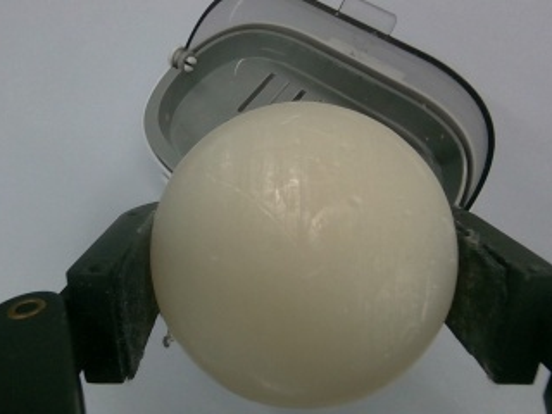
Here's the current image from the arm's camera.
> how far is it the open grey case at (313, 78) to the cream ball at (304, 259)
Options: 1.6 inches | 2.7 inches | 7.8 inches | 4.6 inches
4.6 inches
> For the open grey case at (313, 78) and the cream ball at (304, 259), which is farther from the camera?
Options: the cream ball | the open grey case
the open grey case
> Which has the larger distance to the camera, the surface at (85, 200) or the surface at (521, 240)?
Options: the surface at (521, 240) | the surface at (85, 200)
the surface at (85, 200)
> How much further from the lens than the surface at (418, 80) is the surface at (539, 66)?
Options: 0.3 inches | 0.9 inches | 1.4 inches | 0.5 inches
1.4 inches
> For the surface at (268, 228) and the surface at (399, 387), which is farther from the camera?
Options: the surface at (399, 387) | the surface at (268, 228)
the surface at (399, 387)
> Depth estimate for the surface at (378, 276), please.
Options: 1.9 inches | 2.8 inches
2.8 inches
